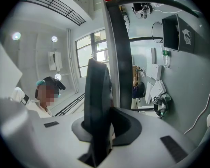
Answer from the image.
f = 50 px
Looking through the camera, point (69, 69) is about 384 centimeters away.
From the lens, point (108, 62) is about 343 centimeters away.
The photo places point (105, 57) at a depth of 341 centimeters.
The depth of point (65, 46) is 321 centimeters.
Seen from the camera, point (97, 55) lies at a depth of 356 centimeters.
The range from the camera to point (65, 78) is 396 centimeters.
